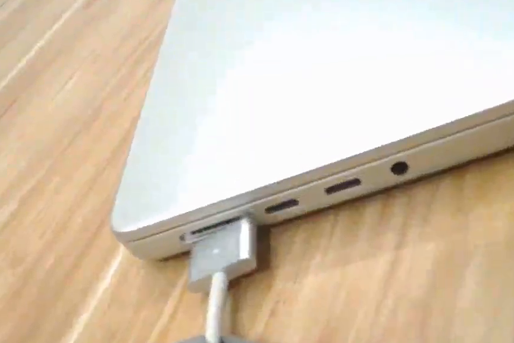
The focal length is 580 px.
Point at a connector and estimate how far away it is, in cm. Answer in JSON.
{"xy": [228, 249], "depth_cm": 13.1}
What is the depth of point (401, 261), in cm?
11.7
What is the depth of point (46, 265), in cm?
18.3
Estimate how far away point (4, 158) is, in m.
0.268
